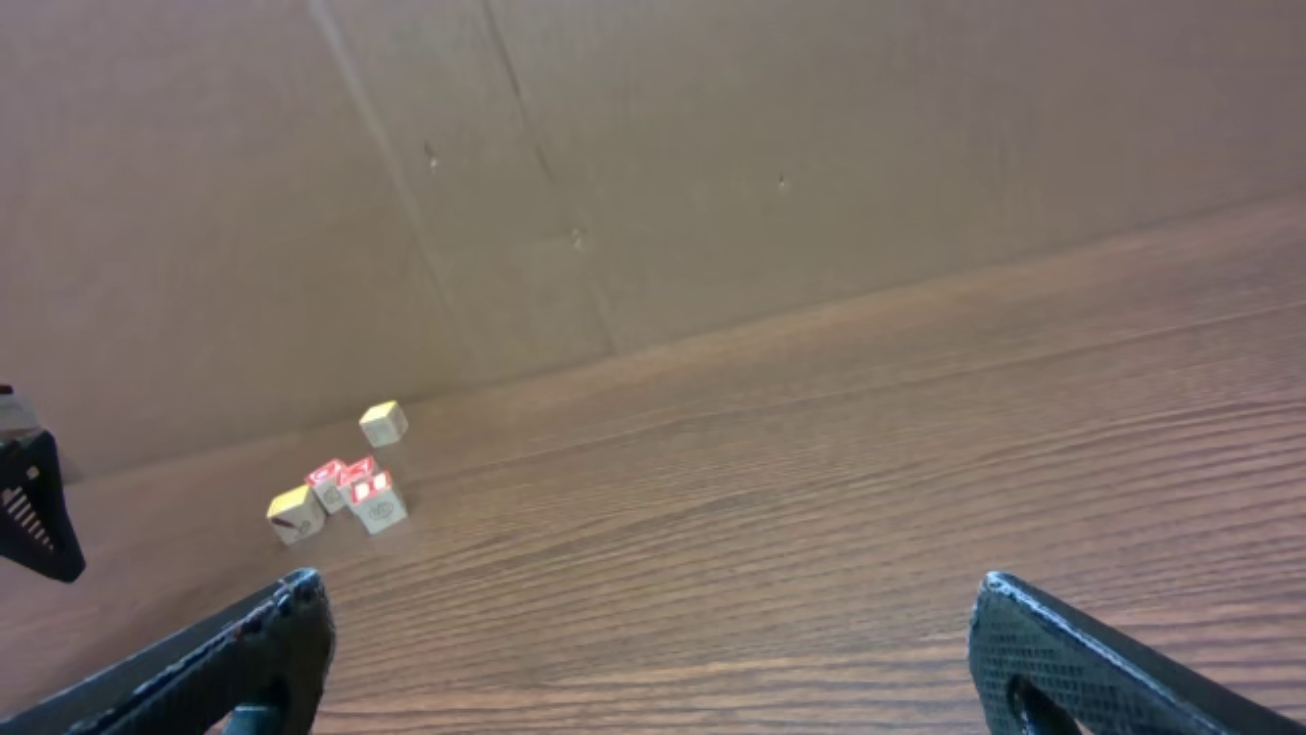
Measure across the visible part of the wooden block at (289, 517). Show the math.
True size ≈ 3.9 cm
Opposite edges: (272, 526), (319, 503)
Apparent size = √((319 − 272)² + (526 − 503)²) = 52 px
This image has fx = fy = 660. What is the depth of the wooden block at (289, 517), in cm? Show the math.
Distance = focal length × true size / apparent size = 660 × 3.9 / 52 = 49.5 cm
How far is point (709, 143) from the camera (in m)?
0.56
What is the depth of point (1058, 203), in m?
0.54
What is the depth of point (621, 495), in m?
0.45
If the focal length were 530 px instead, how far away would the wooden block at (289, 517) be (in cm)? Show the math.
Distance = focal length × true size / apparent size = 530 × 3.9 / 52 = 39.8 cm
